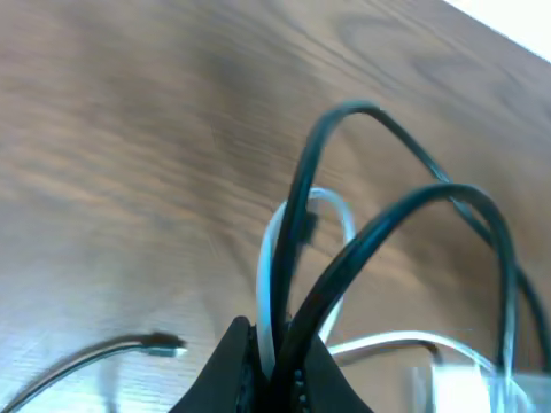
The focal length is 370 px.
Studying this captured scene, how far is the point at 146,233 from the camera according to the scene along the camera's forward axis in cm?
28.8

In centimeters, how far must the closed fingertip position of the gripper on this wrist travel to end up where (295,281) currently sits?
23.6

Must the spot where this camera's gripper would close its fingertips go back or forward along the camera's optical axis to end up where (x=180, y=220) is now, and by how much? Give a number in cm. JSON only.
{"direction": "forward", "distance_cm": 20.4}

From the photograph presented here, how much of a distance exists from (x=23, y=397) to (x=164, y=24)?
0.989 ft

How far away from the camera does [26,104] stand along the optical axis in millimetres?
269

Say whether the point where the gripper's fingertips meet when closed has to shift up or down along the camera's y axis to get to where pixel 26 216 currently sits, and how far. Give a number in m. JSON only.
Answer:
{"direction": "up", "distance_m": 0.027}

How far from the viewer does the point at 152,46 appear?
12.24 inches

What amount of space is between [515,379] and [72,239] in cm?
46.8

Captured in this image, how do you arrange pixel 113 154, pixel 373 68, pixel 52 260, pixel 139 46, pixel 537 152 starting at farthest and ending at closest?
pixel 537 152, pixel 373 68, pixel 139 46, pixel 113 154, pixel 52 260

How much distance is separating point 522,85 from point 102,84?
1.671 feet

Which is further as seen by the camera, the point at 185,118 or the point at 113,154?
the point at 185,118

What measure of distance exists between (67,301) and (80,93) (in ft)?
0.51

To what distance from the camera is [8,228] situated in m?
0.25

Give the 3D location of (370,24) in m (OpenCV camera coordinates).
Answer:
(0.103, -0.198, 0.405)

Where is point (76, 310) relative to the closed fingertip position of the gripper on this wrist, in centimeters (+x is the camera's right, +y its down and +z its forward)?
(-14.0, 4.0, 16.7)

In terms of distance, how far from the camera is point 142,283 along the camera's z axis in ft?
0.92

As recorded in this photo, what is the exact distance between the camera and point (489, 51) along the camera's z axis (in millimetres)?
476

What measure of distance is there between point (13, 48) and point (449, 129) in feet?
1.39

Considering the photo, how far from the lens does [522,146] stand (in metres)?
0.47

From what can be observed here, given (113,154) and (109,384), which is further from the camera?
(113,154)

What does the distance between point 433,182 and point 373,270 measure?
0.414 feet

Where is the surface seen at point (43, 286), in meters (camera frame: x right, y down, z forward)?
(-0.162, 0.056, 0.257)

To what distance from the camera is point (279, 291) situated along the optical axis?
0.282 feet

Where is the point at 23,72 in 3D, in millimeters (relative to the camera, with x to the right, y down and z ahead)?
(-186, -99, 271)

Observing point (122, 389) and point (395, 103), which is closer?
point (122, 389)

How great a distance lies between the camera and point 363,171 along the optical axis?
37.3cm

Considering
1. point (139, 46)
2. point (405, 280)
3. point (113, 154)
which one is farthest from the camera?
point (405, 280)
